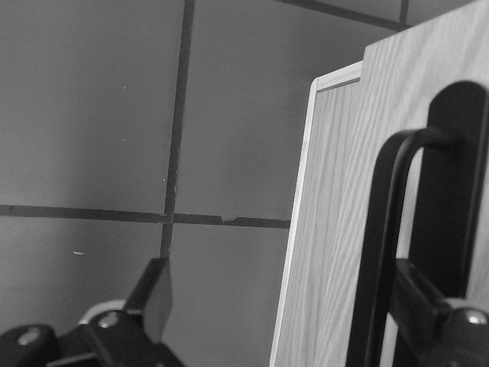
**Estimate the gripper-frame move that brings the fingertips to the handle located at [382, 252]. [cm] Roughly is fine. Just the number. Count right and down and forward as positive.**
[+4, -2, -2]

